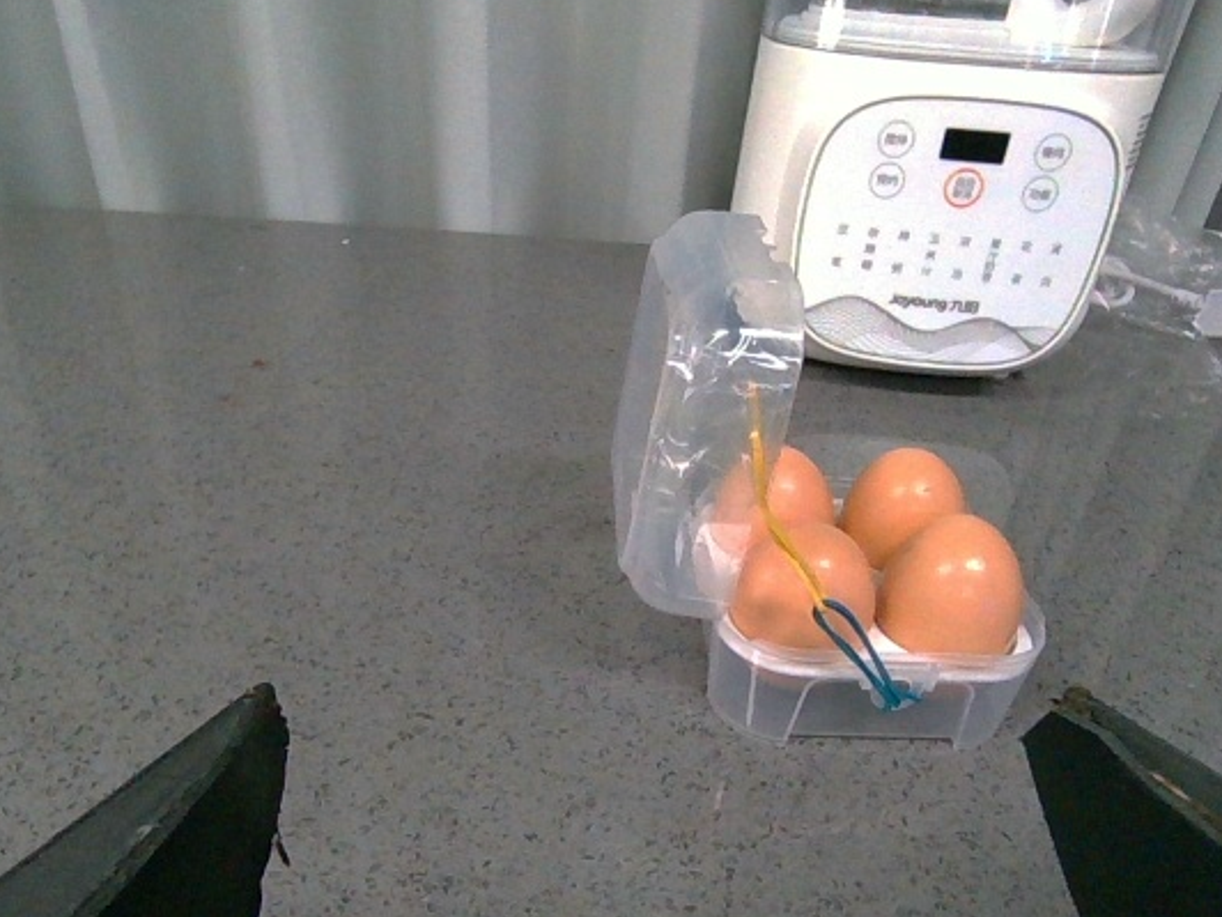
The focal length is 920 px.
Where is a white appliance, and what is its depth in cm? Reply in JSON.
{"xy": [947, 125], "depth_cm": 43.6}
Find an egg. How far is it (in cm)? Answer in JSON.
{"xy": [952, 594], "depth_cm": 26.0}
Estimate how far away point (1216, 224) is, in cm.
71.9
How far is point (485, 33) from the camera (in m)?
0.676
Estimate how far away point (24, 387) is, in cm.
46.2
